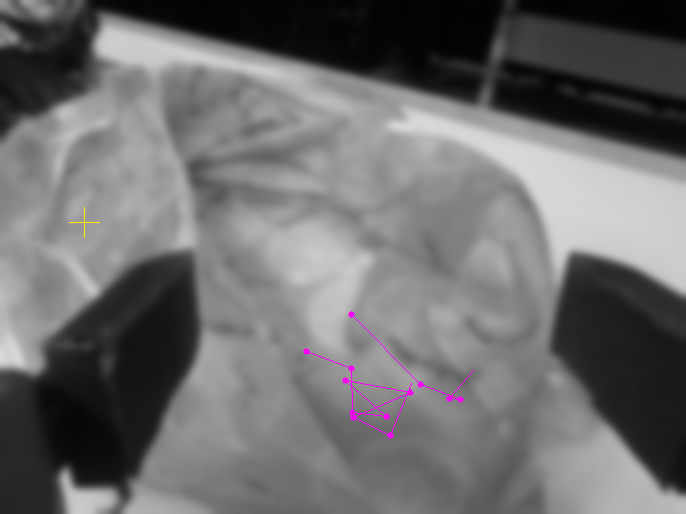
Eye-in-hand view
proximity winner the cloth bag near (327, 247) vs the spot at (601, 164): the cloth bag near (327, 247)
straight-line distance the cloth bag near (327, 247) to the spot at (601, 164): 25 cm
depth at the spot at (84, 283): 19 cm
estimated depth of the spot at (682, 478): 7 cm
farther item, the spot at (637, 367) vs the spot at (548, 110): the spot at (548, 110)
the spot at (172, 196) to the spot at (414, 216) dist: 12 cm
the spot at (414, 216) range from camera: 24 cm
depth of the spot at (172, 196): 18 cm
